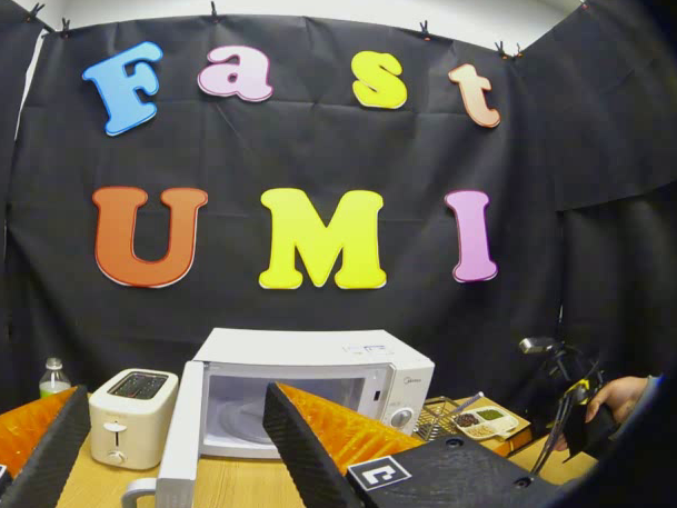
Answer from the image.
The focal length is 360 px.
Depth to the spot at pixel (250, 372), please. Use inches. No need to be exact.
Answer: 21 inches.
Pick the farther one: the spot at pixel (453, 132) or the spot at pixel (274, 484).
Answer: The spot at pixel (453, 132).
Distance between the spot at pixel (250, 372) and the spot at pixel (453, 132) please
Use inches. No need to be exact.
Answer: 39 inches.
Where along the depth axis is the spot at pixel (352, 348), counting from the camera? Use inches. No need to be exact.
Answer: 26 inches.
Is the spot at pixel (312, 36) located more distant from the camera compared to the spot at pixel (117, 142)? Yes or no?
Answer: Yes.
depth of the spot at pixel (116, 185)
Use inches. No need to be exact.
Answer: 32 inches.
